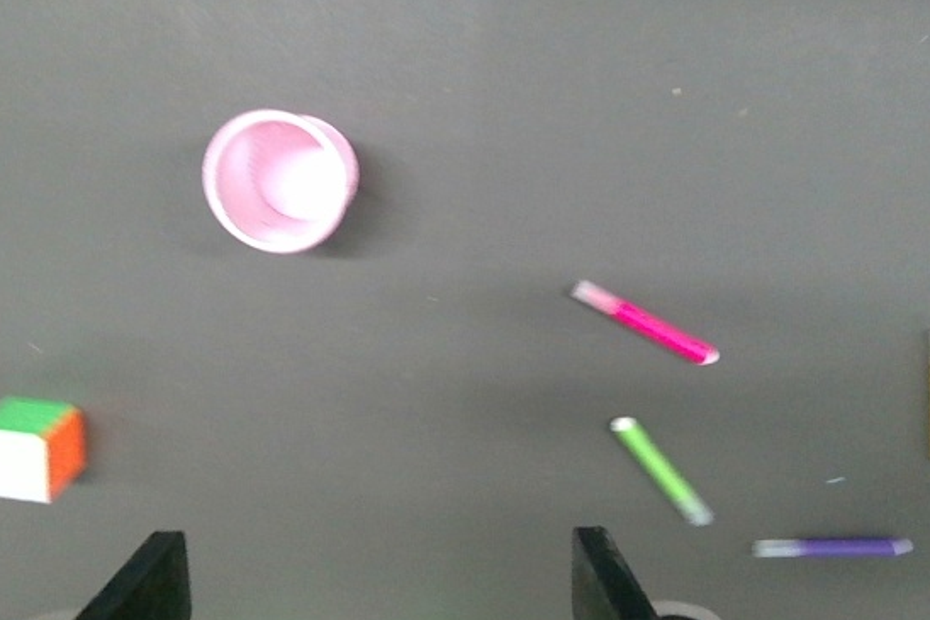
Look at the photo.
**Between the claim that the green marker at column 628, row 430 is further left than the pink cup and the claim that the pink cup is further left than the green marker at column 628, row 430, which is correct, the second claim or the first claim?**
the second claim

**If the image is read out row by row starting from the top, is the pink marker at column 625, row 311 reached before the pink cup?**
no

**For someone facing the camera, would it be right to tell them the pink marker at column 625, row 311 is on their left compared to the pink cup?**
yes

**To put the pink marker at column 625, row 311 at the image centre by turning the camera, should the camera turn right or left?**
right

